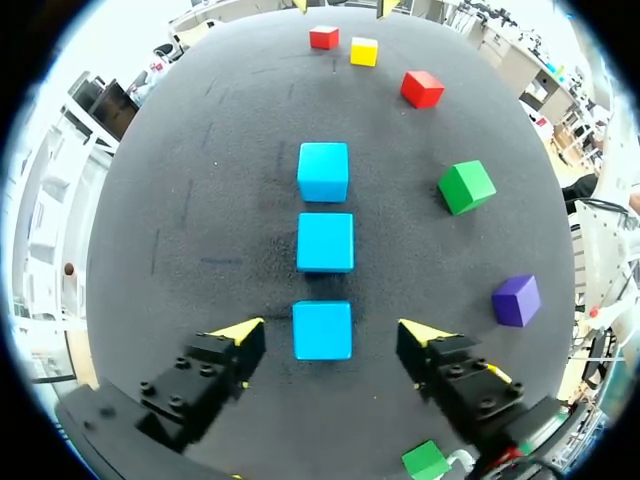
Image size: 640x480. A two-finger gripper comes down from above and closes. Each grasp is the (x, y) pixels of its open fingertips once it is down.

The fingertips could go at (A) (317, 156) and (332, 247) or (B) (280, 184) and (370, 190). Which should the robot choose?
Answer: B

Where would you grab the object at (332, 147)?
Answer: [[288, 180], [362, 180]]

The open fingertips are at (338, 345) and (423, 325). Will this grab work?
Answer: No

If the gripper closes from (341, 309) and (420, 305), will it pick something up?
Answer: No

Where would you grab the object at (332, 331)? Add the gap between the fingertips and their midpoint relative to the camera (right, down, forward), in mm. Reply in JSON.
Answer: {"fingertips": [[283, 323], [366, 324]], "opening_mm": 52, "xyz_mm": [-4, 50, 124]}

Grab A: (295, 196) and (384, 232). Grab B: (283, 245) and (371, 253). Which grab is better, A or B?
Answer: B

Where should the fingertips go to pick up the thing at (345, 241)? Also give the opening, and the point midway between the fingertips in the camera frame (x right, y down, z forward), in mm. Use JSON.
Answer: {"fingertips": [[287, 248], [366, 249]], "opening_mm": 51, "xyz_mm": [-2, 3, 134]}

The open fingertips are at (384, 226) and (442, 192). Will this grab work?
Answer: No

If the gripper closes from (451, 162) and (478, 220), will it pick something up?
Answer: Yes

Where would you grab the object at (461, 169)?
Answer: [[444, 166], [476, 217]]

